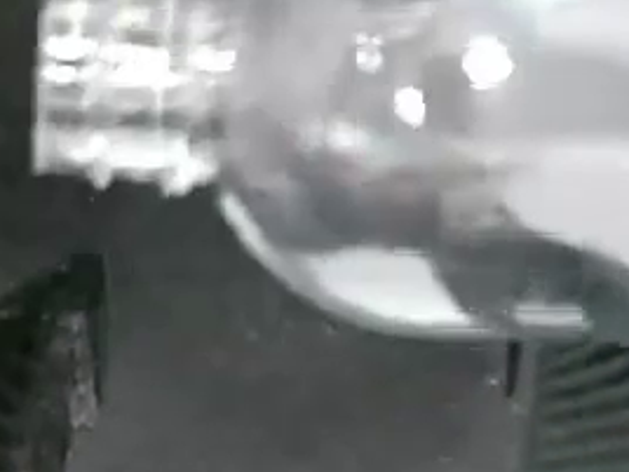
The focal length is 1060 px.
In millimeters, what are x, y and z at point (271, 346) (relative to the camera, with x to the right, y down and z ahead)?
(-6, 15, 144)

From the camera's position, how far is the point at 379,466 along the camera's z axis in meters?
0.165

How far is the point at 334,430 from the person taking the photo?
0.517 ft

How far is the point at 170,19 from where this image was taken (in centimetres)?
9.8

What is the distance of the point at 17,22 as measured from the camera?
106mm

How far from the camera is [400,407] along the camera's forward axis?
158 millimetres

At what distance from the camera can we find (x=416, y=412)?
159mm

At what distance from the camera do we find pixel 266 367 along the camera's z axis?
0.146m

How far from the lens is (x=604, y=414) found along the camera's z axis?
0.354ft

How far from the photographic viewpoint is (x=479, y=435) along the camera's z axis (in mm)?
165
